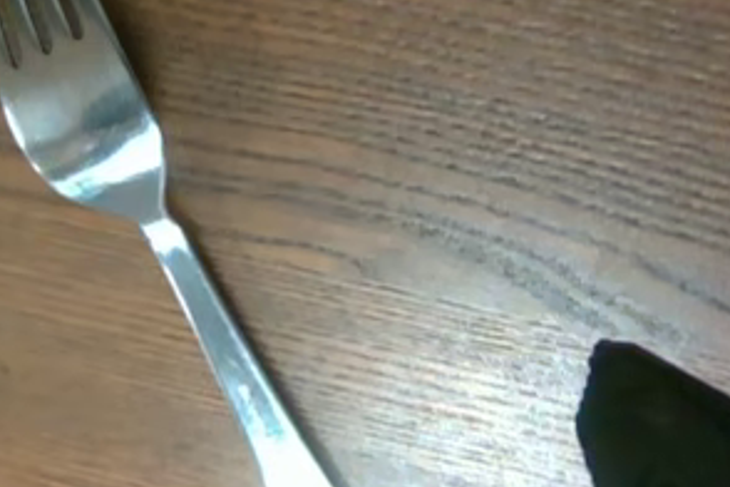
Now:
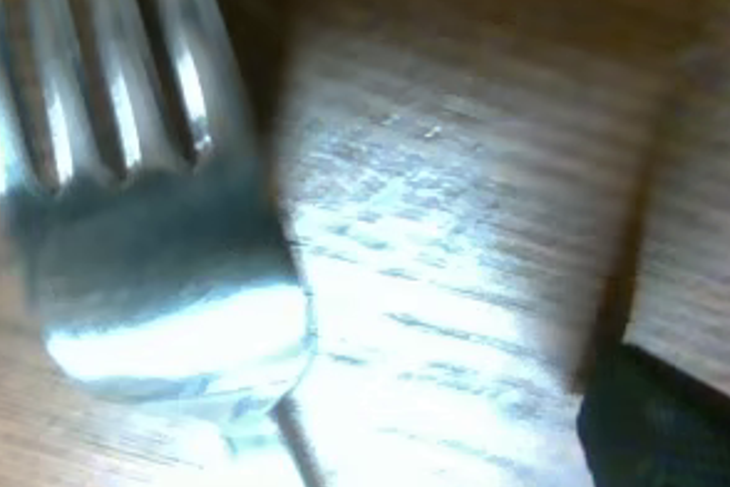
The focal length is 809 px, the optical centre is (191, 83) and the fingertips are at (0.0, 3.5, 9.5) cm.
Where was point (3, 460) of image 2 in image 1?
[33, 297]
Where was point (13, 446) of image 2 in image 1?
[36, 284]
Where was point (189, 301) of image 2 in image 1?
[100, 140]
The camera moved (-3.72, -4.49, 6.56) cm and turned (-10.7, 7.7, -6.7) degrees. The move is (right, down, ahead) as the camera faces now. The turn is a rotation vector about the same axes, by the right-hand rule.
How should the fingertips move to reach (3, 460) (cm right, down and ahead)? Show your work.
In image 1: (33, 297)
Lens distortion: small
With the camera's turn undone = (33, 297) rotated by (10.7, -7.7, 6.7) degrees = (-93, 120)
Shift in y = 120 - 460 = -340 px
Pixels from centre = 120 - 83 = 37 px
Depth = (focal length * move down - pixels from centre * move ahead) / shift = (809 * (-4.49) - 37 * 6.56) / (-340) = (-3632.41 - 242.72) / (-340) = -3875.13 / (-340) = 11.4 cm
Right of the camera = (x - centre x) * depth / focal length = (3 - 191) * 11.4 / 809 = -2.6 cm
Down from the camera = (y - centre y) * depth / focal length = (460 - 83) * 11.4 / 809 = 5.3 cm
Offset = (right, down, depth) - fingertips = (-2.6, 5.3, 11.4) - (0.0, 3.5, 9.5) = (-2.6, 1.8, 1.9) cm
Between the fingers? no
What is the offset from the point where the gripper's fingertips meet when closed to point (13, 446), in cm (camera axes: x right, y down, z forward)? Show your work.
In image 1: (36, 284)
Lens distortion: small
With the camera's turn undone = (36, 284) rotated by (10.7, -7.7, 6.7) degrees = (-89, 108)
Shift in y = 108 - 446 = -338 px
Pixels from centre = 108 - 83 = 25 px
Depth = (focal length * move down - pixels from centre * move ahead) / shift = (809 * (-4.49) - 25 * 6.56) / (-338) = (-3632.41 - 164) / (-338) = -3796.41 / (-338) = 11.2 cm
Right of the camera = (x - centre x) * depth / focal length = (13 - 191) * 11.2 / 809 = -2.5 cm
Down from the camera = (y - centre y) * depth / focal length = (446 - 83) * 11.2 / 809 = 5.0 cm
Offset = (right, down, depth) - fingertips = (-2.5, 5.0, 11.2) - (0.0, 3.5, 9.5) = (-2.5, 1.5, 1.7) cm
Between the fingers? no
